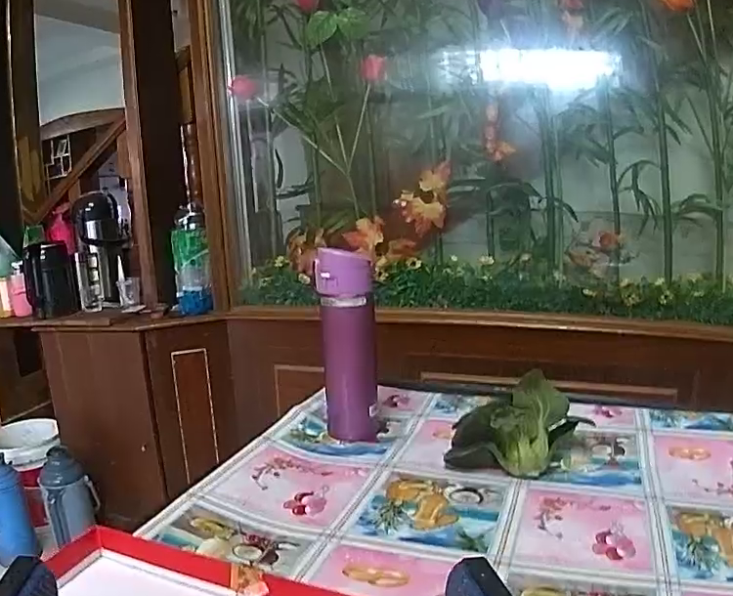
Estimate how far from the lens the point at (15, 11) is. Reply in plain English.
Somewhere near 1.9 m.
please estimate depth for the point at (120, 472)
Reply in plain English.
1.7 m, roughly.
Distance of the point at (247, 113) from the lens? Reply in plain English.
Somewhere near 1.6 m.
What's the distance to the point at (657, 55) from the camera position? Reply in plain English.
Depth: 1.3 m.
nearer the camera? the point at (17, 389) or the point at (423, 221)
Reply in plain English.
The nearer one is the point at (423, 221).
